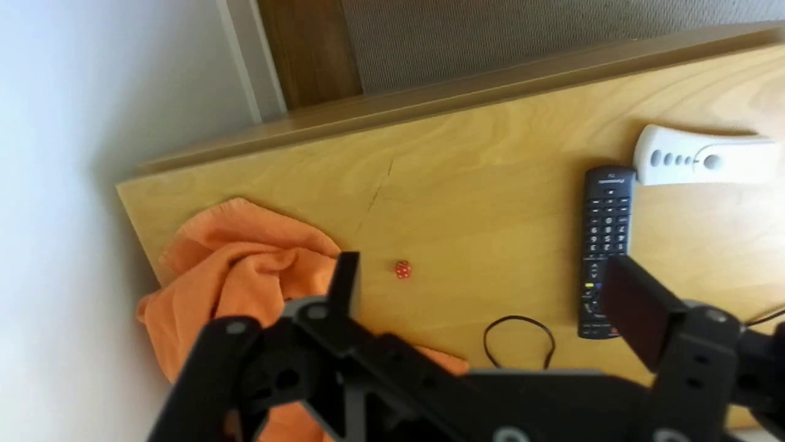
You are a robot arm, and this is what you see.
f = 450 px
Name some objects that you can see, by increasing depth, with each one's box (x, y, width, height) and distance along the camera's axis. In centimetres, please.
- white remote control: [634, 125, 146, 60], 45.6 cm
- black remote control: [578, 166, 57, 173], 47.5 cm
- orange cloth: [137, 198, 331, 244], 53.2 cm
- red die: [394, 261, 18, 18], 55.5 cm

